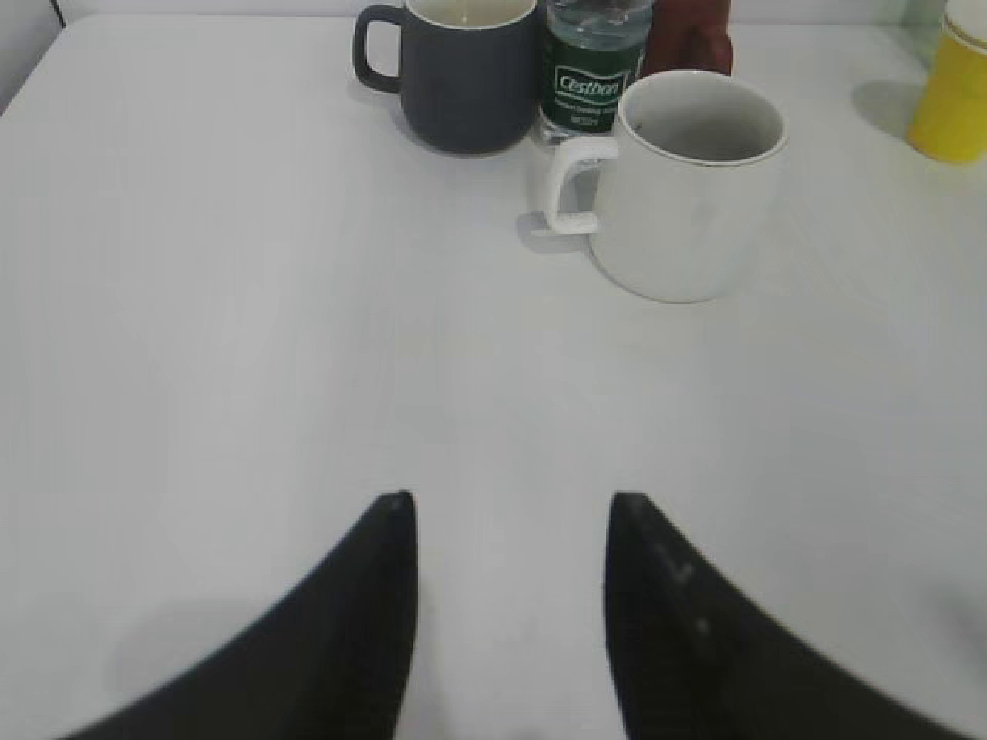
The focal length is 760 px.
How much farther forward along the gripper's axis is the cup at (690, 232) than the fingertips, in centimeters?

About 26.3 cm.

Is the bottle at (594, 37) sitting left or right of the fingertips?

Confirmed: right.

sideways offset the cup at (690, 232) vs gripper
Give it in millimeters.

90 mm to the right, roughly.

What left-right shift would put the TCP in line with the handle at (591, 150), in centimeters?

It comes to 4.2 cm to the right.

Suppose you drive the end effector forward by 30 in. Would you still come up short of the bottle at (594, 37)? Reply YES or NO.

NO

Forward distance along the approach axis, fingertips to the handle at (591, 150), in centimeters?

Approx. 27.7 cm.

